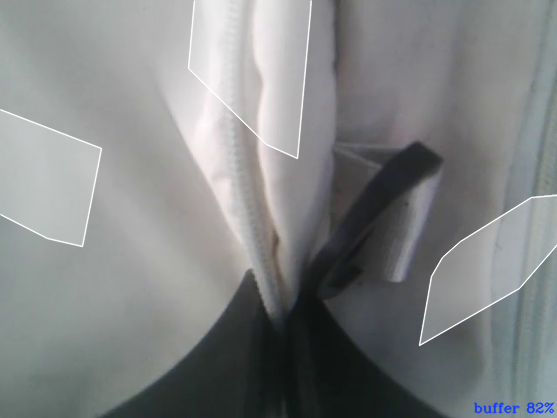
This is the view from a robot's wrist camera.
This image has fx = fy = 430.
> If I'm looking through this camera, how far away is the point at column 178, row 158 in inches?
5.9
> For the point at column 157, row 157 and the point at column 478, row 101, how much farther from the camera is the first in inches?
0.8
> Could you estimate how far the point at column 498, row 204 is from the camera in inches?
5.2
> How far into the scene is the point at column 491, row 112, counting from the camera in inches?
5.1
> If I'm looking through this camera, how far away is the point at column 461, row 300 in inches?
5.5
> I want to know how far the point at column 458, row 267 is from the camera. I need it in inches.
5.4
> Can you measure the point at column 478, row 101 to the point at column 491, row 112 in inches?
0.2
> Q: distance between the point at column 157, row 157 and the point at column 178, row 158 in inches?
0.3
